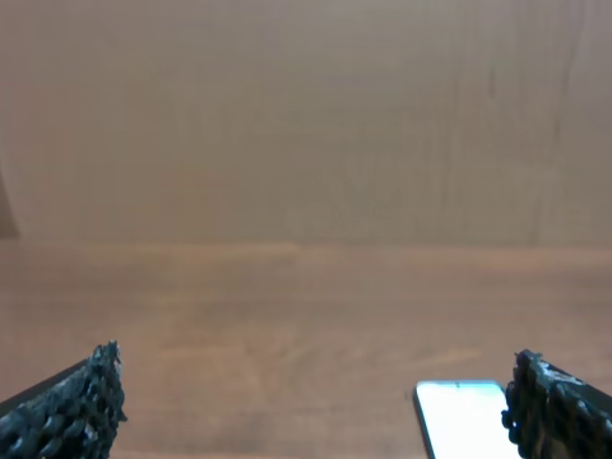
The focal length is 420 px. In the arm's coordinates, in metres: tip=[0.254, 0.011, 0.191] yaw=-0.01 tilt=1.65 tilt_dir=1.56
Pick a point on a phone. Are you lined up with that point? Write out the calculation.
Phone: at (460, 406)
Where the gripper would land, going straight down: below the picture
Error right in the picture ≈ 0.118 m
Error up in the picture ≈ 0.183 m
Picture right, in the arm's axes = (cos(yaw), sin(yaw)) = (cos(-0.01), sin(-0.01)) = (1.000, -0.010)
Picture up, in the arm's axes = (-sin(yaw), cos(yaw)) = (0.010, 1.000)
Move = error right * picture right + error up * picture up = 0.118 * (1.000, -0.010) + 0.183 * (0.010, 1.000) = (0.120, 0.182) m
Goal = tip + move = (0.254, 0.011) + (0.120, 0.182) = (0.374, 0.193) m
Length of the move = sqrt(0.120^2 + 0.182^2) = 0.218 m
Lined up (within 0.02 m)? 0.218 >= 0.02, so no
